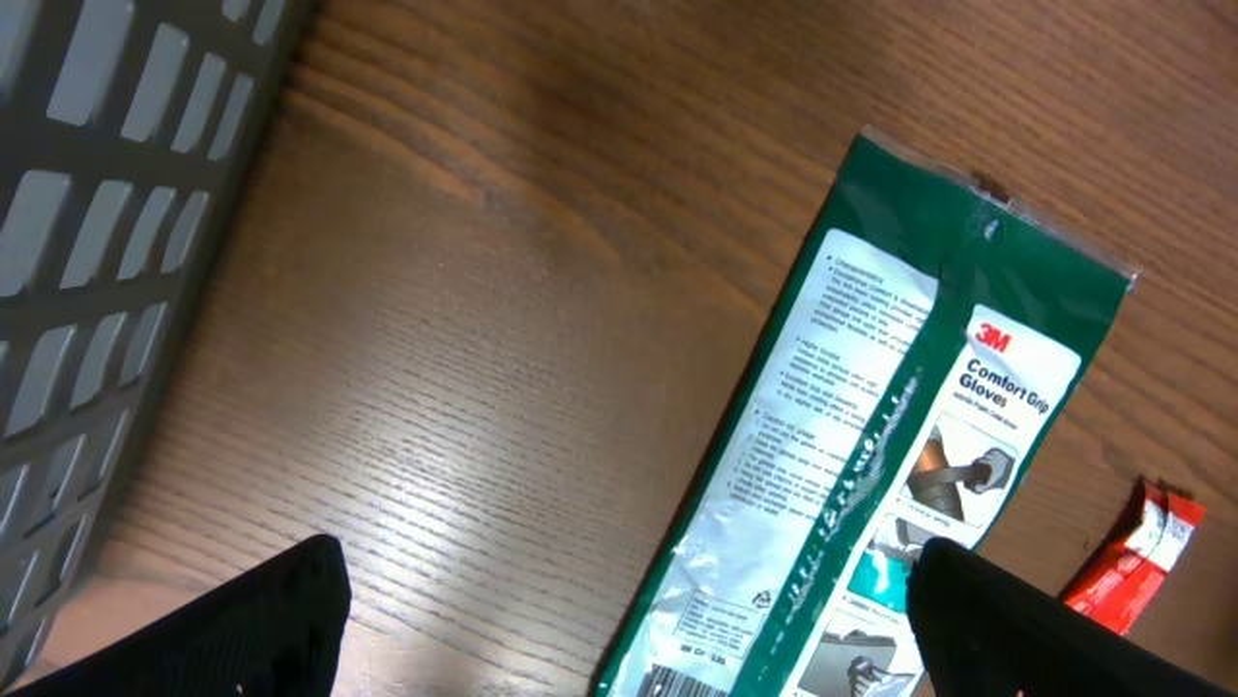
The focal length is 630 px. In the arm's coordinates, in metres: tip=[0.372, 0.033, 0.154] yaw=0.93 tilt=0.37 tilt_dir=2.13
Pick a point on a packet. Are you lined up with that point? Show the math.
Packet: pixel (943, 312)
Where the gripper would land: (565, 388)
Gap right in the picture ≈ 0.152 m
Gap up in the picture ≈ 0.032 m
Picture right, in the arm's axes = (cos(yaw), sin(yaw)) = (cos(0.93), sin(0.93)) = (0.598, 0.802)
Picture up, in the arm's axes = (-sin(yaw), cos(yaw)) = (-0.802, 0.598)
Move = gap right * picture right + gap up * picture up = 0.152 * (0.598, 0.802) + 0.032 * (-0.802, 0.598) = (0.065, 0.141) m
New position = tip + move = (0.372, 0.033) + (0.065, 0.141) = (0.437, 0.174) m
Length of the move = sqrt(0.065^2 + 0.141^2) = 0.155 m
Lined up (within 0.02 m)? 0.155 >= 0.02, so no
